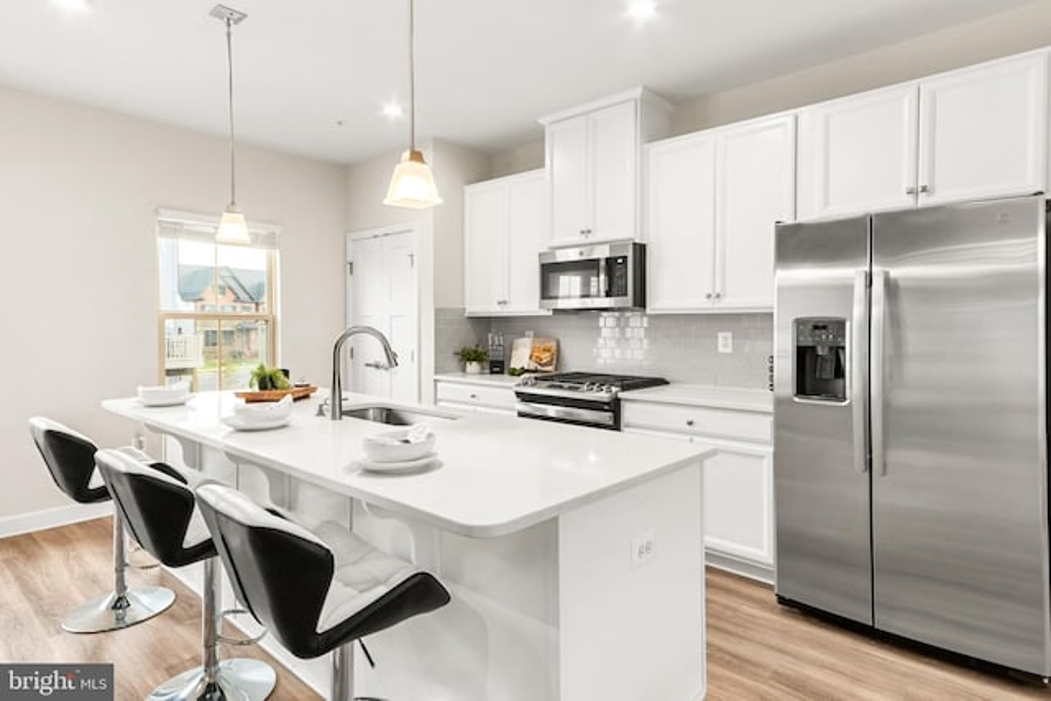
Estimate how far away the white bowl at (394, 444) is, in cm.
157.8
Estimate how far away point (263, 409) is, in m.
2.180
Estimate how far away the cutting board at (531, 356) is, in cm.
468.0
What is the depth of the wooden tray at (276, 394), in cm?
270.7
